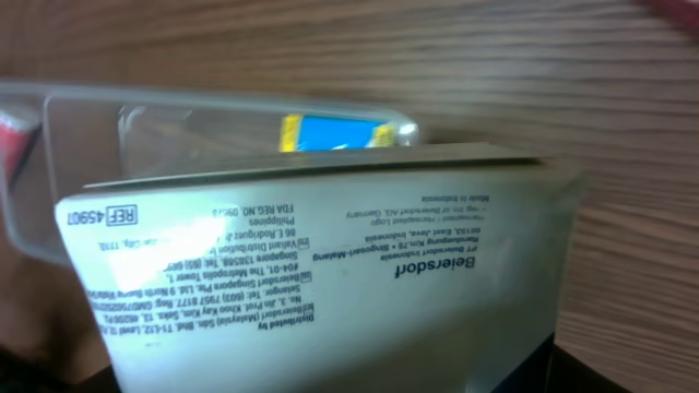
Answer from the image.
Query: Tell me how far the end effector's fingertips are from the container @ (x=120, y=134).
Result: 36.4 cm.
